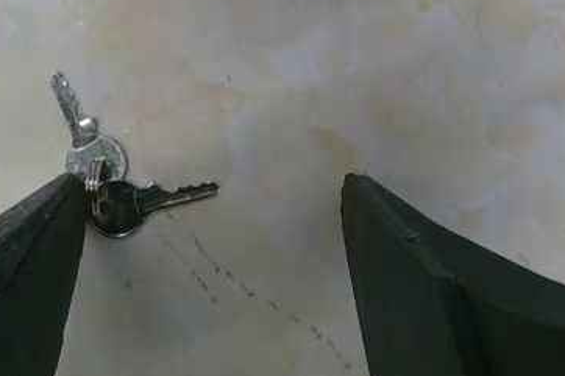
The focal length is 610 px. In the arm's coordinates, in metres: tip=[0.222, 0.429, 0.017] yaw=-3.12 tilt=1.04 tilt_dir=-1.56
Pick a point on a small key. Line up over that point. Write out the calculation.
Small key: pixel (124, 205)
Where the gripper would land: (217, 188)
Gap right in the image ≈ -0.023 m
Gap up in the image ≈ -0.005 m
Image right, in the arm's axes = (cos(yaw), sin(yaw)) = (cos(-3.12), sin(-3.12)) = (-1.000, -0.022)
Image up, in the arm's axes = (-sin(yaw), cos(yaw)) = (0.022, -1.000)
Move = gap right × image right + gap up × image up = -0.023 × (-1.000, -0.022) + (-0.005) × (0.022, -1.000) = (0.023, 0.006) m
New position = tip + move = (0.222, 0.429) + (0.023, 0.006) = (0.245, 0.435) m
Length of the move = √(0.023² + 0.006²) = 0.024 m
Lined up before the move (within 0.02 m)? 0.024 ≥ 0.02, so no
